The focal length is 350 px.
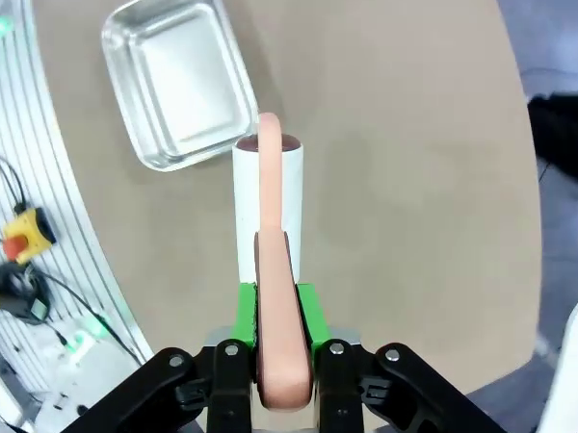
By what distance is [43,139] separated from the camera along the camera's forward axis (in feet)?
1.64

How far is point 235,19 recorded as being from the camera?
0.35 metres

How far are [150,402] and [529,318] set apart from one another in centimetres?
59.9

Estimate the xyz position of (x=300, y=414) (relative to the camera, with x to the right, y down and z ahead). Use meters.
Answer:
(0.018, 0.311, 0.487)

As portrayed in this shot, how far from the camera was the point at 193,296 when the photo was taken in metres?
0.43

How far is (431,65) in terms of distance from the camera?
36.8 centimetres

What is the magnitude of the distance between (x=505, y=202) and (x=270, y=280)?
410mm

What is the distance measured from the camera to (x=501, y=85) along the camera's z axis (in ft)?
1.23

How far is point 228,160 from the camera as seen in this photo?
38.6cm

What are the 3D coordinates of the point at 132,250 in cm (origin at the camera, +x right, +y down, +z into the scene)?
(-19.7, 4.3, 40.7)

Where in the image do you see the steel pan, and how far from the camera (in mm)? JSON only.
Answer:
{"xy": [183, 76], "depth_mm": 361}

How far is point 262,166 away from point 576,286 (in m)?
2.12

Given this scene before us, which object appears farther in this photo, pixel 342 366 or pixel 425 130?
pixel 425 130

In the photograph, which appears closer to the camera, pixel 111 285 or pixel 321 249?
pixel 321 249

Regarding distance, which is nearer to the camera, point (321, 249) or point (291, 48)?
point (291, 48)

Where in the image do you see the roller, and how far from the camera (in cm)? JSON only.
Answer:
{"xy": [267, 201], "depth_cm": 18.7}

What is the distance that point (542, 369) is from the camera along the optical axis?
1.57 meters

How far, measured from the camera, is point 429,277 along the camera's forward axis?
0.44 meters

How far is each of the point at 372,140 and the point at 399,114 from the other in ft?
0.15
